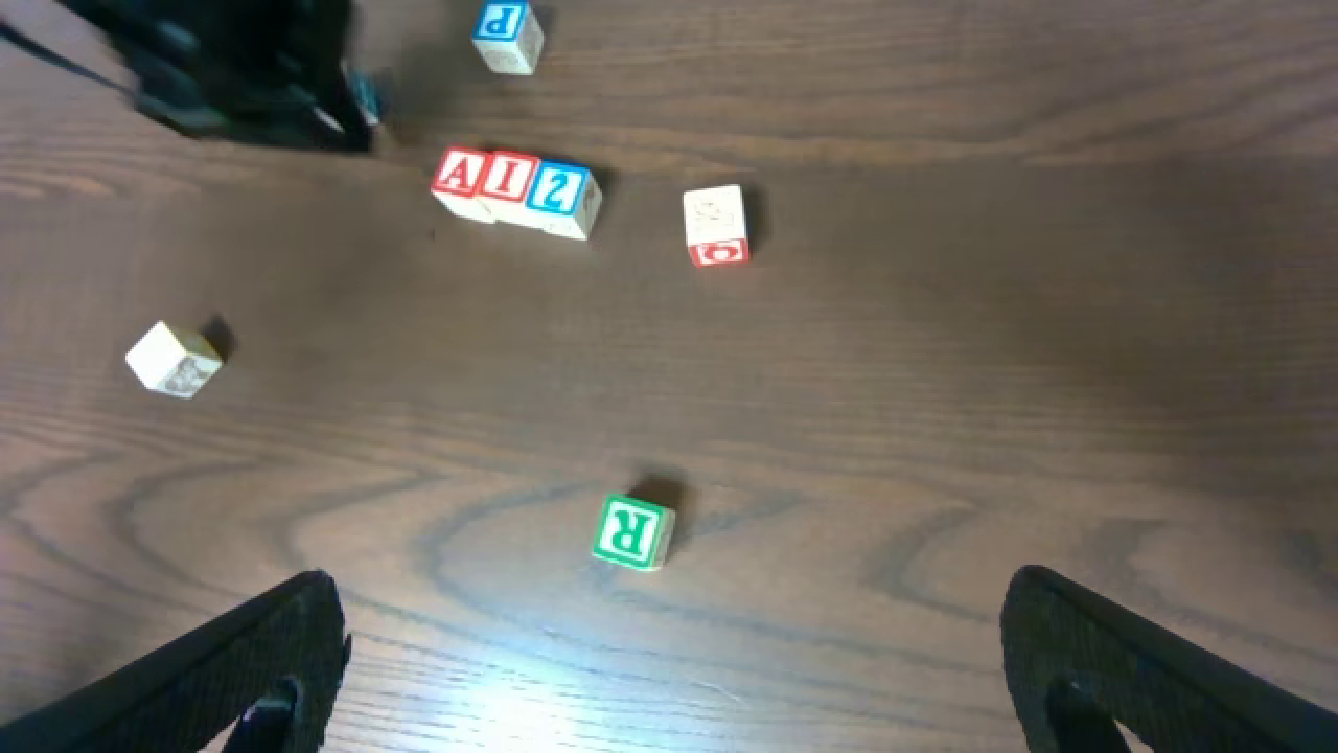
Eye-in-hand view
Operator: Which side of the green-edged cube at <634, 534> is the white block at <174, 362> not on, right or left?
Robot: right
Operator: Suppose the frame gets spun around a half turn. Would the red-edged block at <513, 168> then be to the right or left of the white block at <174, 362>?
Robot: left
